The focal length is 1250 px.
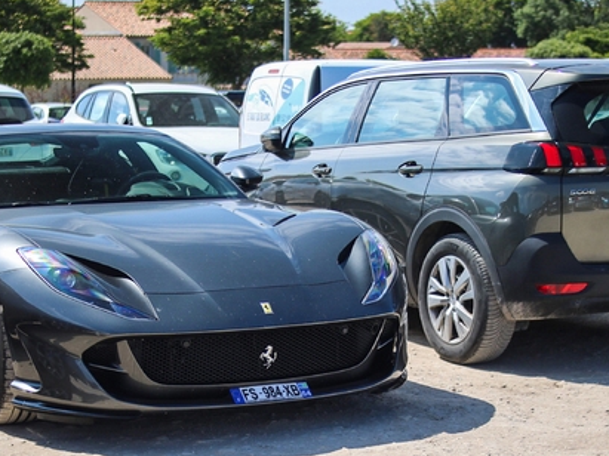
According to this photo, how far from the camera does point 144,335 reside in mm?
5152

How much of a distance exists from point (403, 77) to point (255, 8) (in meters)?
59.6

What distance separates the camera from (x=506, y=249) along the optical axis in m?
6.83

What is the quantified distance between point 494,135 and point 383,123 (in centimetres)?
122

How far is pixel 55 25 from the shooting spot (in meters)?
69.9

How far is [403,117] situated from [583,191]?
164cm

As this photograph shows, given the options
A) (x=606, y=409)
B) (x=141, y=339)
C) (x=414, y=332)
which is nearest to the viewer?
(x=141, y=339)

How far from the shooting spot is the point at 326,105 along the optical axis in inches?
349

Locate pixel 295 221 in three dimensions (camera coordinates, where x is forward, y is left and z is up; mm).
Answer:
(6187, 44, 33)

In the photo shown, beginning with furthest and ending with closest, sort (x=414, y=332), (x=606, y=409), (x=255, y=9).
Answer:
(x=255, y=9) → (x=414, y=332) → (x=606, y=409)

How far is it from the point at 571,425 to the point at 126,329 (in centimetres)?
213

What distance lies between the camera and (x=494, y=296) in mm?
6954

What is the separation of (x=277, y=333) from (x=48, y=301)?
99 cm

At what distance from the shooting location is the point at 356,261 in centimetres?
586

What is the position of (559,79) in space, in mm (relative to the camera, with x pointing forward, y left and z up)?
(6949, -1407, 822)

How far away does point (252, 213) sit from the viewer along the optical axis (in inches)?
249

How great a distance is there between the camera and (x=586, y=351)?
771 cm

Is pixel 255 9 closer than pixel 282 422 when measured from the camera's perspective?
No

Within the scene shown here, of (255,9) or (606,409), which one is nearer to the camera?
(606,409)

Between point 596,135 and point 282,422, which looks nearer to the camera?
point 282,422

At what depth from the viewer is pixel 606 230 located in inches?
267

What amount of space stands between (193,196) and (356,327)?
1.50 meters

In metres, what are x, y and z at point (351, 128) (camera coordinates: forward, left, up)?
(8.46, -0.32, 0.68)
